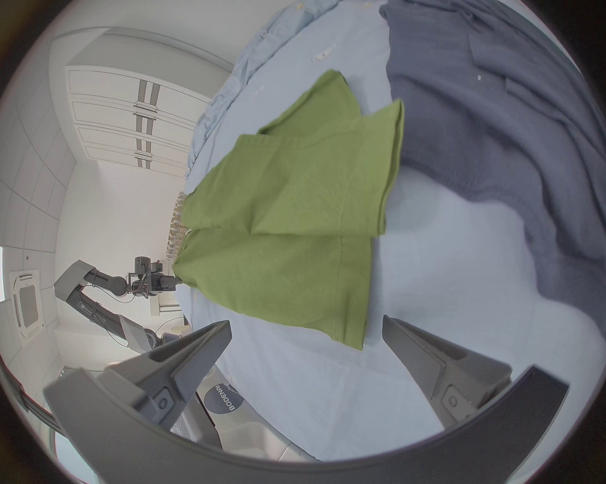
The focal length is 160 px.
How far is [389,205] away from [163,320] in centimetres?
383.1

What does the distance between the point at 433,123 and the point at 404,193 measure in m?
0.051

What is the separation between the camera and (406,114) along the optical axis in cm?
8.2

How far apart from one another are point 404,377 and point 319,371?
0.072 metres

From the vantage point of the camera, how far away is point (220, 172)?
209 mm

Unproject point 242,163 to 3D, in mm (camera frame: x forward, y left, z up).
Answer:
(190, 76, 101)

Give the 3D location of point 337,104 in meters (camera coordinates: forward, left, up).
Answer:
(0.132, -0.035, 0.140)

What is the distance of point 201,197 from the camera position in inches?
9.31

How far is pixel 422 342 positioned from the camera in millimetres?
52

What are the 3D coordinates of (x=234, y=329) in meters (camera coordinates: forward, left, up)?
(0.235, 0.111, -0.142)

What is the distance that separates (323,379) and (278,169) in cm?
20.6

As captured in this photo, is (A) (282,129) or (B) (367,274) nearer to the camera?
(B) (367,274)

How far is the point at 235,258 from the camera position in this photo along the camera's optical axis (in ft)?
0.595

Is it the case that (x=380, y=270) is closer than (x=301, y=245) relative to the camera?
Yes

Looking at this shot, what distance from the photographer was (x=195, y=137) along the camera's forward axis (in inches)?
30.63

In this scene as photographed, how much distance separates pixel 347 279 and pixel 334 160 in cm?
8.3

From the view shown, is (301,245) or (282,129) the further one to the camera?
(282,129)

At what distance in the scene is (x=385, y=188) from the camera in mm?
79

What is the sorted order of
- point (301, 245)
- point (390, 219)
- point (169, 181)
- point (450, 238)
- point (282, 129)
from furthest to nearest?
point (169, 181) > point (282, 129) > point (301, 245) > point (390, 219) > point (450, 238)

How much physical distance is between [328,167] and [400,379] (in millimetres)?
152

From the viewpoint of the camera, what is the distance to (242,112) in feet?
1.181

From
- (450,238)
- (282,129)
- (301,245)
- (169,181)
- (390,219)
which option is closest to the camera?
(450,238)

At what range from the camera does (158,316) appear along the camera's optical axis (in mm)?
2236
